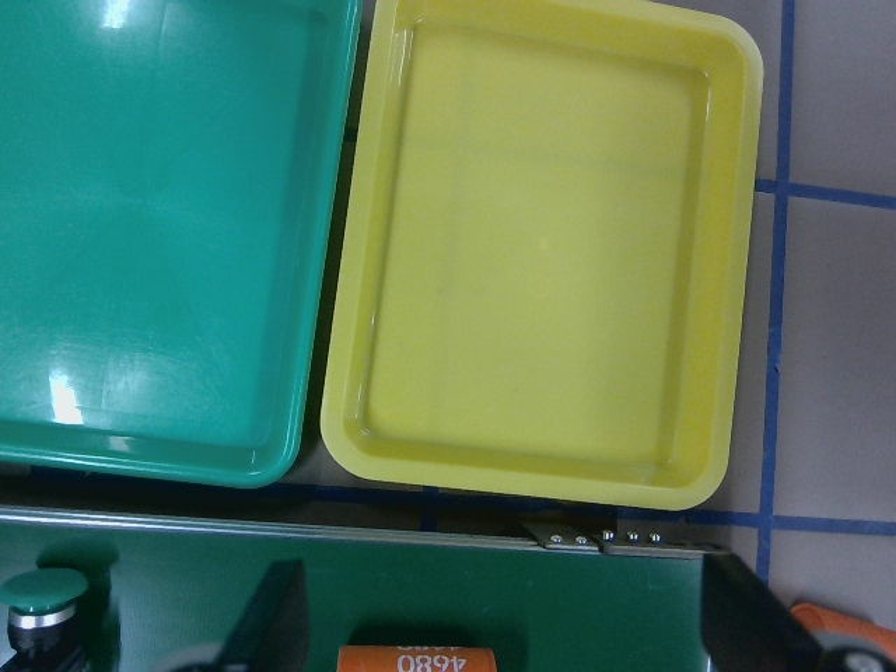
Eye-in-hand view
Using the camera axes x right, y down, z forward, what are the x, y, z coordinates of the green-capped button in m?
(-0.206, 0.129, 0.327)
